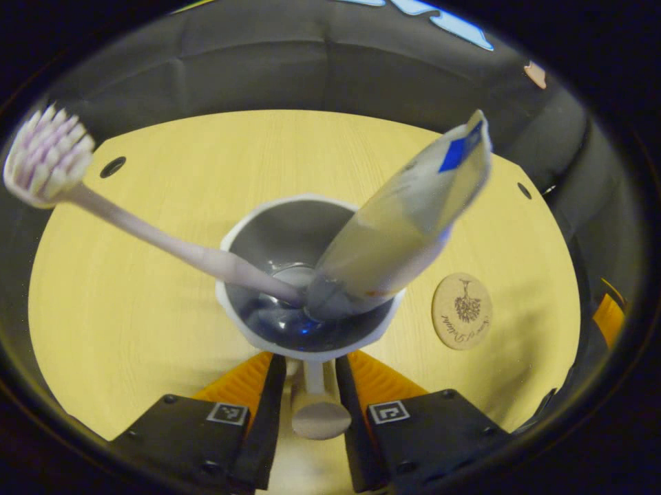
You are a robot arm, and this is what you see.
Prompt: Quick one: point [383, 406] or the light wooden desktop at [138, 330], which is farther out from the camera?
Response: The light wooden desktop at [138, 330].

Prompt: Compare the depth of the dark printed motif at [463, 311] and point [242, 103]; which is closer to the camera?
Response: The dark printed motif at [463, 311].

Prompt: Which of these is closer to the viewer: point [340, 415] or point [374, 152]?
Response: Point [340, 415].

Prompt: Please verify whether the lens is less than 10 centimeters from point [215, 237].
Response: Nope.

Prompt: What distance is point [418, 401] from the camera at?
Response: Approx. 6.6 centimeters.

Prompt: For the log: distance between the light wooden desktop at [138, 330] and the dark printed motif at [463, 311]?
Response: Approx. 34.1 centimeters.

